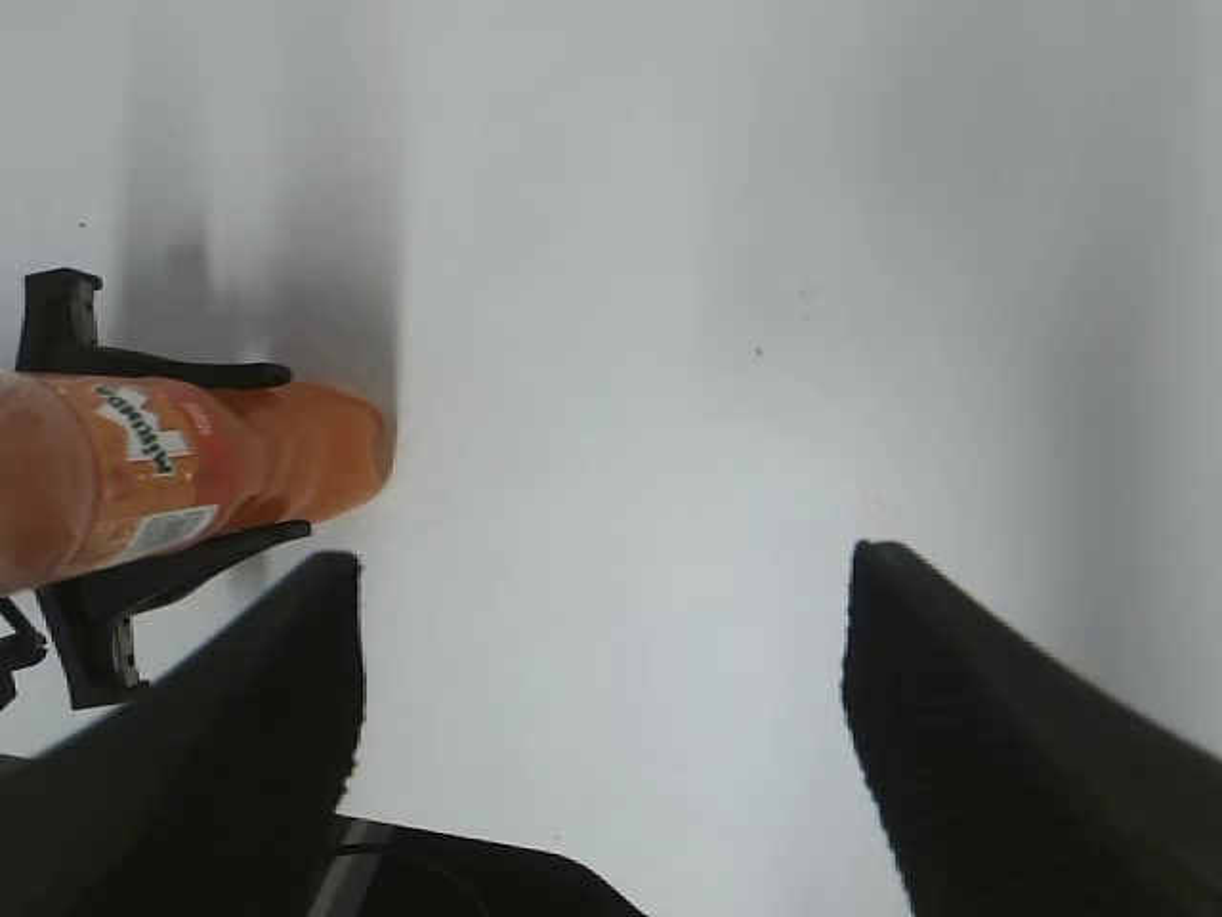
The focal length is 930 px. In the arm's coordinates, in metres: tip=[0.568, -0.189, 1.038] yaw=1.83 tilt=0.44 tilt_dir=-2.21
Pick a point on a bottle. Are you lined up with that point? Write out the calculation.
Bottle: pixel (121, 469)
Spot straight below the gripper: (780, 433)
Gap right in the picture ≈ -0.164 m
Gap up in the picture ≈ 0.002 m
Picture right, in the arm's axes = (cos(yaw), sin(yaw)) = (cos(1.83), sin(1.83)) = (-0.256, 0.967)
Picture up, in the arm's axes = (-sin(yaw), cos(yaw)) = (-0.967, -0.256)
Move = gap right · picture right + gap up · picture up = -0.164 · (-0.256, 0.967) + 0.002 · (-0.967, -0.256) = (0.040, -0.159) m
New position = tip + move = (0.568, -0.189) + (0.040, -0.159) = (0.608, -0.348) m
Length of the move = √(0.040² + (-0.159)²) = 0.164 m
Lined up (within 0.02 m)? 0.164 ≥ 0.02, so no
